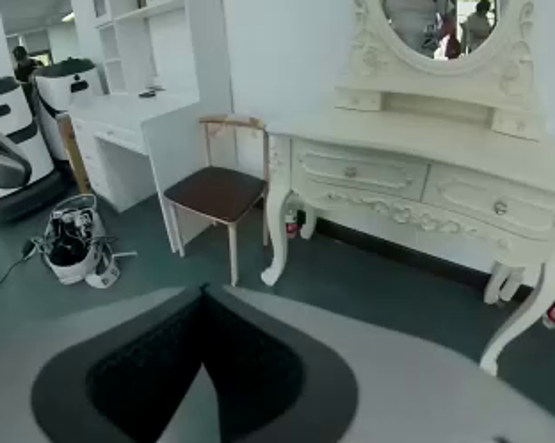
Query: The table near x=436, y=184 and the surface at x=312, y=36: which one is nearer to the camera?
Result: The table near x=436, y=184.
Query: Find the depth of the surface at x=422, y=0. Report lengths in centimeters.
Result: 76.7 cm.
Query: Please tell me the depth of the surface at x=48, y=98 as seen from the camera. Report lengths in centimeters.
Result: 154.1 cm.
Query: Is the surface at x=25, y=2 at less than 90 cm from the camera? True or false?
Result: False.
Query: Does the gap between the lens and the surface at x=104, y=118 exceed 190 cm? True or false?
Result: False.
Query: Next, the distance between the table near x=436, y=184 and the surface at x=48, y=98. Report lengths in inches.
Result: 102.4 in.
